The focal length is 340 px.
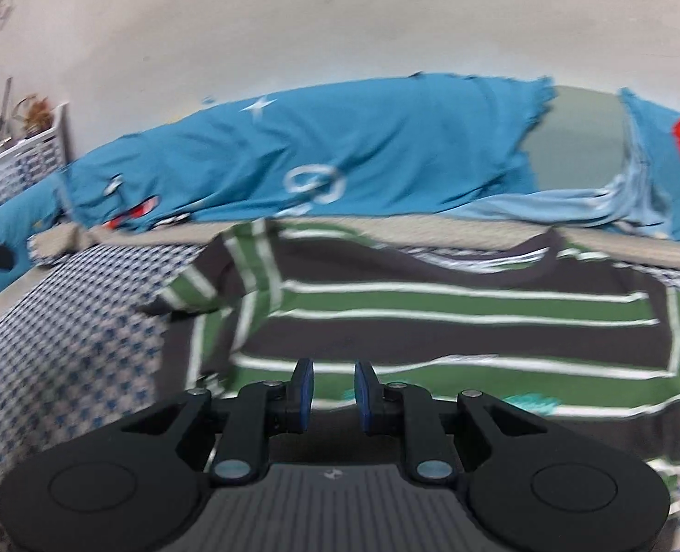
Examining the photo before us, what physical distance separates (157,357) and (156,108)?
49.8 cm

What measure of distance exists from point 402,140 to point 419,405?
0.328m

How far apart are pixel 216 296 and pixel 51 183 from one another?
58.6 cm

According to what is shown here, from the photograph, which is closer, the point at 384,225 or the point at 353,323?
the point at 353,323

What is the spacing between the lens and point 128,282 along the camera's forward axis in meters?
0.398

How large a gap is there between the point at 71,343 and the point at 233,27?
0.500 m

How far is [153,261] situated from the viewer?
43.3 centimetres

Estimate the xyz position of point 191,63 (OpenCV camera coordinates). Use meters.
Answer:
(-0.247, -0.362, 0.463)

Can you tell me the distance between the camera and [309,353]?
24.6 centimetres

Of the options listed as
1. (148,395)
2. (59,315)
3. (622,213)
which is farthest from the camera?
(59,315)

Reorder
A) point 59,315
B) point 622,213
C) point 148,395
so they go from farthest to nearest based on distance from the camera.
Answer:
point 59,315 → point 622,213 → point 148,395

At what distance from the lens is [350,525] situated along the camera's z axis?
42 mm

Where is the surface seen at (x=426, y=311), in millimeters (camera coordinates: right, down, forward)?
(66, 27, 256)

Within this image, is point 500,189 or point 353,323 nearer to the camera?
point 353,323

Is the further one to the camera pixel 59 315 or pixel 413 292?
pixel 59 315

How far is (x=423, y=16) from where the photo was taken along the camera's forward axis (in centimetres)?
33.6

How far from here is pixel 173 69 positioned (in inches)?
18.75

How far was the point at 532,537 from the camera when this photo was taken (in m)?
0.034

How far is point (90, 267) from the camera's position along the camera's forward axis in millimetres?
459

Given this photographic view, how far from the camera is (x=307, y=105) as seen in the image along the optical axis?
37.9 cm

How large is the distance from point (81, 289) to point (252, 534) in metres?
0.524

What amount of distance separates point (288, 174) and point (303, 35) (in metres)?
0.215

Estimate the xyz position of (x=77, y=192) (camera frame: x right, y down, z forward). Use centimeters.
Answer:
(-55.4, -18.4, 55.7)
